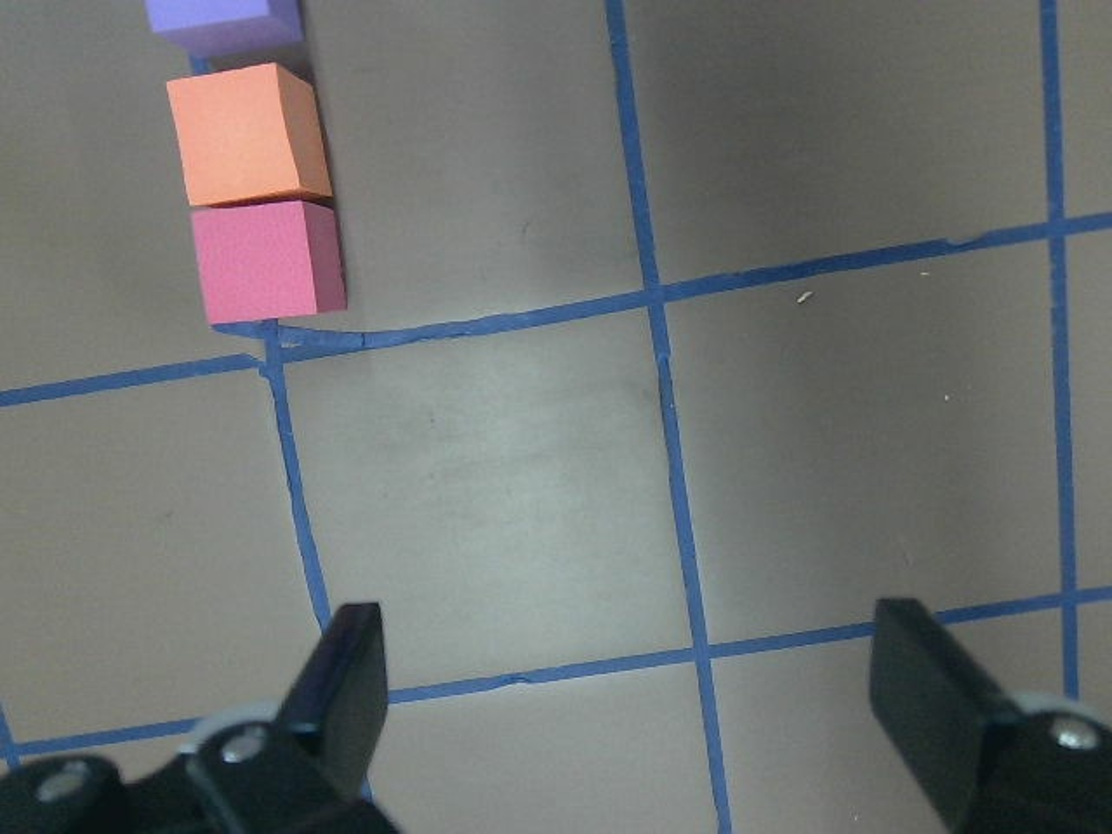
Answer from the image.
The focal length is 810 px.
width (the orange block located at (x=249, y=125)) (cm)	8
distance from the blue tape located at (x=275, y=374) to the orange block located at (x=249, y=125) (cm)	15
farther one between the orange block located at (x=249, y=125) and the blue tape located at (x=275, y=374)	blue tape
